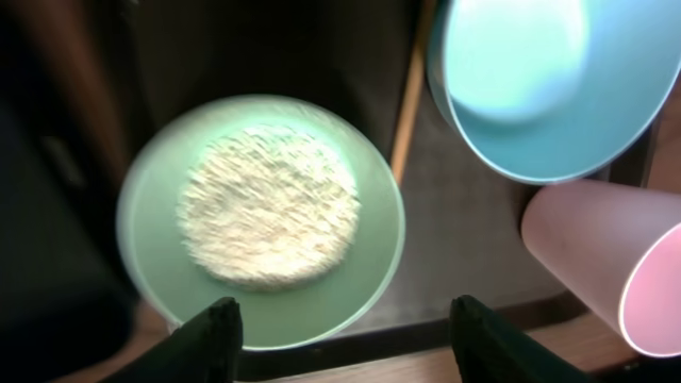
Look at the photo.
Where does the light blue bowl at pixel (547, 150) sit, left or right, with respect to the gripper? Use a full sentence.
The side of the gripper that the light blue bowl at pixel (547, 150) is on is the right.

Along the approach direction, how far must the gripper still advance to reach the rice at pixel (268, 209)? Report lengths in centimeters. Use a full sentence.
Depth-wise, along the approach, the rice at pixel (268, 209) lies in front of the fingers by 9.8 cm.

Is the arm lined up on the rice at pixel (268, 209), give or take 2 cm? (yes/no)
No.

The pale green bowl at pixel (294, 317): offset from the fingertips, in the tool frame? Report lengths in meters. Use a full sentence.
The hand-frame displacement from the fingertips to the pale green bowl at pixel (294, 317) is 0.024 m to the left, 0.064 m down and 0.060 m forward.

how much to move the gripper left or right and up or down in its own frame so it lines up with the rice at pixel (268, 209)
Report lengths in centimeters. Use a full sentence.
The sideways and vertical offset from the gripper's axis to the rice at pixel (268, 209) is 4.1 cm to the left and 2.1 cm down.

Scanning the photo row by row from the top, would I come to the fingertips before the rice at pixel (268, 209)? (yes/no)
No.

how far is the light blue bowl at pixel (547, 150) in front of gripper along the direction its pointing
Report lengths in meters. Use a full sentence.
The remaining forward travel before the fingers are even with the light blue bowl at pixel (547, 150) is 0.099 m.

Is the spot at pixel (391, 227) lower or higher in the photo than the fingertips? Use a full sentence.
In the photo, the spot at pixel (391, 227) appears higher than the fingertips.

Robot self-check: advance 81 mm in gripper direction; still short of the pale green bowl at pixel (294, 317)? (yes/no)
No.

